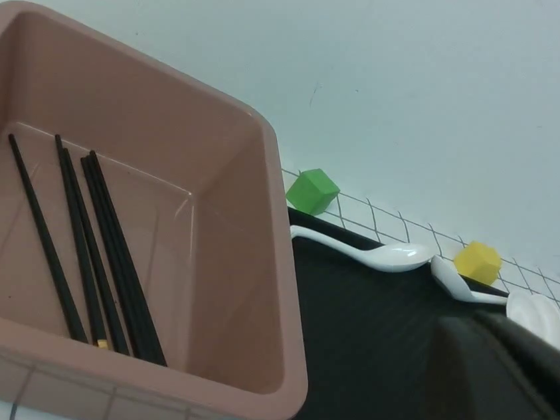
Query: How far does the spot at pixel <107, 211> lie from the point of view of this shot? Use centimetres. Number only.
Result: 45
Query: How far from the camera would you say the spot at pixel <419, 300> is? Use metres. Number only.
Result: 0.62
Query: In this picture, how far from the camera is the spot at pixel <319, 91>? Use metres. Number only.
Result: 0.62
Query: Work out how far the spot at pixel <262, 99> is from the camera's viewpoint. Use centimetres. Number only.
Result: 62
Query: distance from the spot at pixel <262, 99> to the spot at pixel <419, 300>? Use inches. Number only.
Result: 10
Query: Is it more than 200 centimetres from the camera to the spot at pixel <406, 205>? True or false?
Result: false
